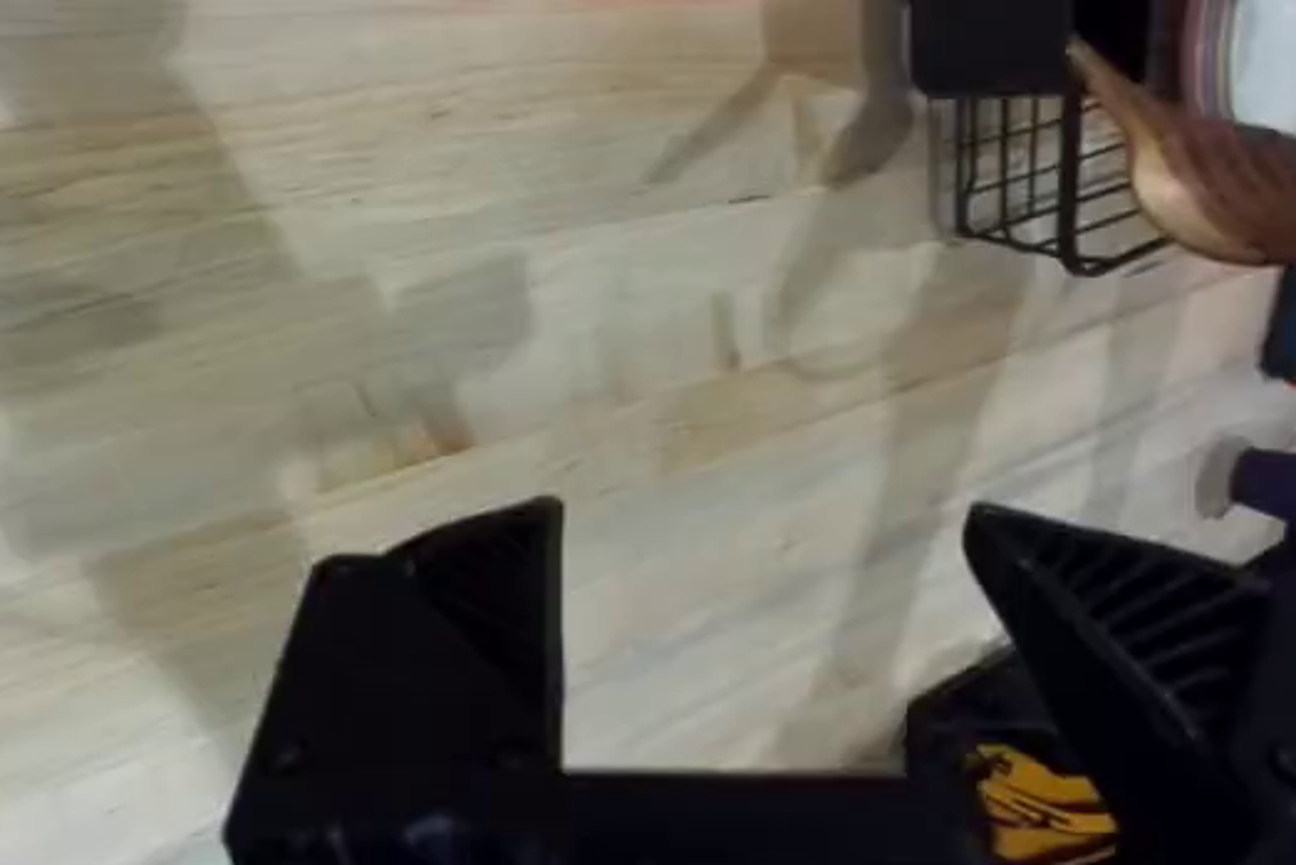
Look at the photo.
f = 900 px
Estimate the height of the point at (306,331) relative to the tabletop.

0.000 metres.

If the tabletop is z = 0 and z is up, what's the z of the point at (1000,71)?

0.088 metres.

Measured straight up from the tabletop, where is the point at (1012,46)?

0.096 metres.

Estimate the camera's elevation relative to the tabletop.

0.370 metres.

